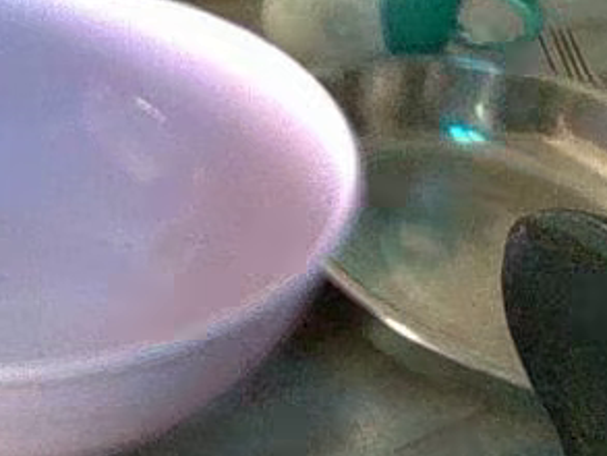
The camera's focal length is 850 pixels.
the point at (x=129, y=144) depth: 9 in.
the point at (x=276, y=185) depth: 8 in.
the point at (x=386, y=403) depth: 8 in.
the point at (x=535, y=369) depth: 4 in.
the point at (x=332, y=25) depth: 12 in.
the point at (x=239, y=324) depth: 5 in.
